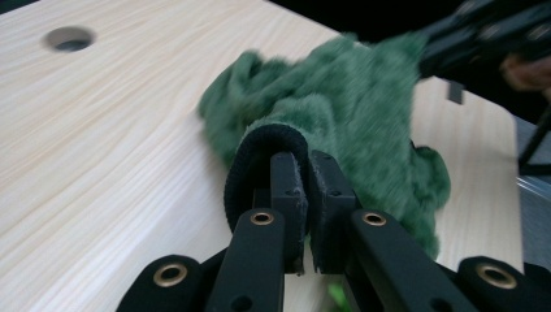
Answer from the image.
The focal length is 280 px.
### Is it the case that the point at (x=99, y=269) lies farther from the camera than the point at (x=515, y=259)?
no

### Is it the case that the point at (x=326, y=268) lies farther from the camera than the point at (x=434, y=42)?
no

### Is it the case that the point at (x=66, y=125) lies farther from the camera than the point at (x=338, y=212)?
yes

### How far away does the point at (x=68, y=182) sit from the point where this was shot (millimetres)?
223 millimetres

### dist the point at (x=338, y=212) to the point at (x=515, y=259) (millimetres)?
279 millimetres

